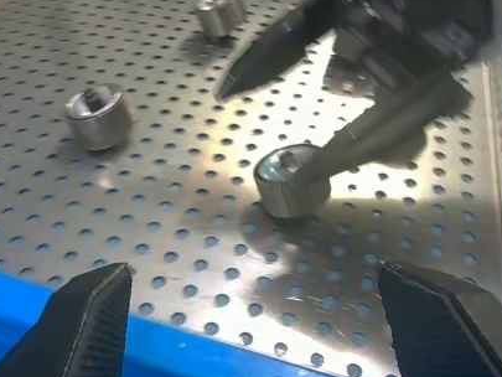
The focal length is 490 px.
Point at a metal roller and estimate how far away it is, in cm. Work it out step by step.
Pixel: (286, 199)
Edges: (282, 147), (302, 216)
Apparent span = √((302 − 282)² + (216 − 147)²) = 72 px
True span ≈ 3.6 cm
Distance from the camera = focal length × true span ÷ apparent span = 490 × 3.6 ÷ 72 = 24.5 cm
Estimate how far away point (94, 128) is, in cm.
27.0
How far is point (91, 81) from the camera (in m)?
0.335
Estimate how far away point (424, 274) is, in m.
0.090
